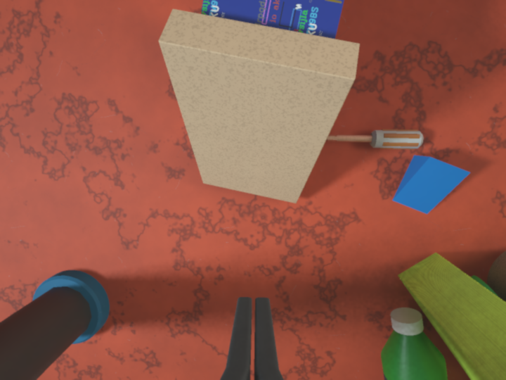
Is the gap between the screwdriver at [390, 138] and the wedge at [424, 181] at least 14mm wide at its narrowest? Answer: No
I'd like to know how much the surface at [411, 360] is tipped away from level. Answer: 34°
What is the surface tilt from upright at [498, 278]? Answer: 1°
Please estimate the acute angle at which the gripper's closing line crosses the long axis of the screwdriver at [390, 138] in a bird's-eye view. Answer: 0°
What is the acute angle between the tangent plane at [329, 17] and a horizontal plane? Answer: 0°
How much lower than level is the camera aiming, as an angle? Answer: 80°
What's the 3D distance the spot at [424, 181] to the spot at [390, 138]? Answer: 55mm
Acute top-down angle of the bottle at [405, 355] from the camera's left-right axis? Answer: 79°
